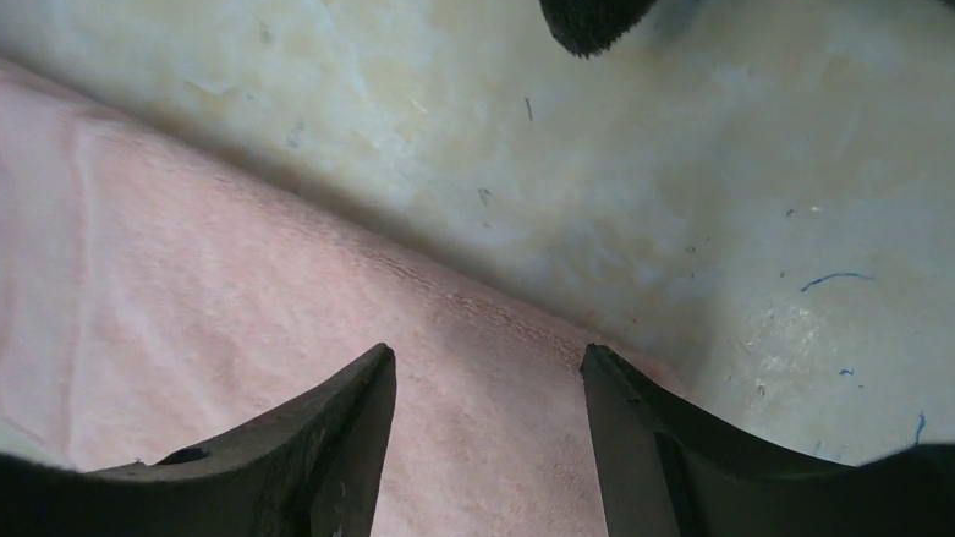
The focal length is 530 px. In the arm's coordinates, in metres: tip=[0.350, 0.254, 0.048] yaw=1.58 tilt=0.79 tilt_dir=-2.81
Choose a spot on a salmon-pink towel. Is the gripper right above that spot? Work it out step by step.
Salmon-pink towel: pixel (187, 292)
Where the gripper would land: (515, 336)
Offset right in the image ≈ -0.129 m
Offset up in the image ≈ 0.009 m
Image right, in the arm's axes = (cos(yaw), sin(yaw)) = (cos(1.58), sin(1.58)) = (-0.009, 1.000)
Image up, in the arm's axes = (-sin(yaw), cos(yaw)) = (-1.000, -0.009)
Move = offset right × image right + offset up × image up = -0.129 × (-0.009, 1.000) + 0.009 × (-1.000, -0.009) = (-0.008, -0.129) m
Goal = tip + move = (0.350, 0.254) + (-0.008, -0.129) = (0.342, 0.125) m
Length of the move = √((-0.008)² + (-0.129)²) = 0.129 m
Lined up (within 0.02 m)? 0.129 ≥ 0.02, so no
